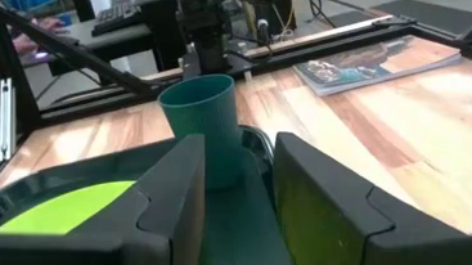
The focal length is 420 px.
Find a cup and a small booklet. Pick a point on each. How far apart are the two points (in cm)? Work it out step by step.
Cup: pixel (198, 104), depth ~ 41.0 cm
Small booklet: pixel (390, 59), depth ~ 68.2 cm
Difference in the image plane ~ 32.0 cm
Depth difference = 68.2 - 41.0 = 27.2 cm
Total distance = sqrt(difference in the image plane**2 + depth difference**2) = sqrt(32.0**2 + 27.2**2) = 42.0 cm
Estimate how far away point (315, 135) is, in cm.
51.5
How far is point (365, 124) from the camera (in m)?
0.508
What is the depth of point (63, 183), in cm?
55.0
